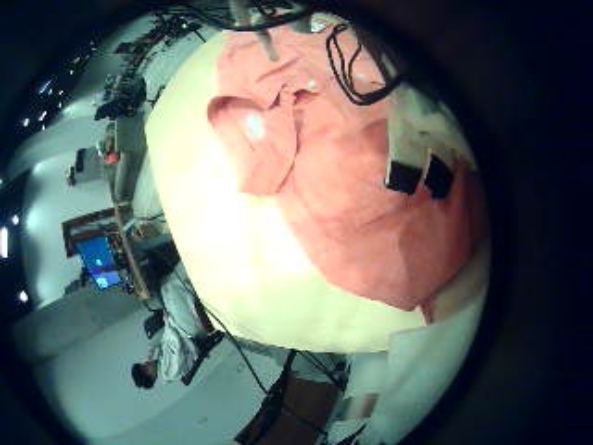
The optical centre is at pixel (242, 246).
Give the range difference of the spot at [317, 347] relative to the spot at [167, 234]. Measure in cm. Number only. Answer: -88.3
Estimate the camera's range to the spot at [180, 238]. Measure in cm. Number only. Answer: 34.7
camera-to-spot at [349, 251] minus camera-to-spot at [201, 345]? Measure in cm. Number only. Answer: -90.4
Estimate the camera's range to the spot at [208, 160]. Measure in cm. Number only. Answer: 21.2
